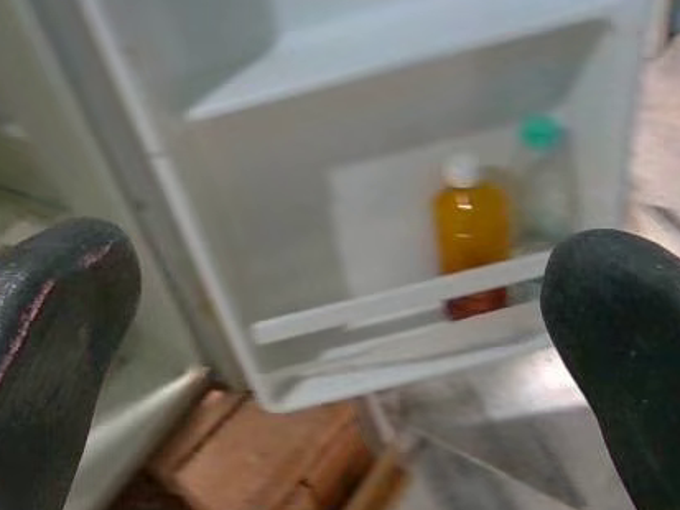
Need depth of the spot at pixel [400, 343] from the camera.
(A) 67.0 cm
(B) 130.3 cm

A

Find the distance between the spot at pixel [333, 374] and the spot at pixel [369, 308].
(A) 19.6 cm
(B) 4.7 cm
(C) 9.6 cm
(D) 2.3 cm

C

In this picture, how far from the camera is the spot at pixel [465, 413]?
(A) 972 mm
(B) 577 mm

A

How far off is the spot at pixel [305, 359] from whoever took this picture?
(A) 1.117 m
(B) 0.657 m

B

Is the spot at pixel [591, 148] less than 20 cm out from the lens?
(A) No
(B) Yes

A

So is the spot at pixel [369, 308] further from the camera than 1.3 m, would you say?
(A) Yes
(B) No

B

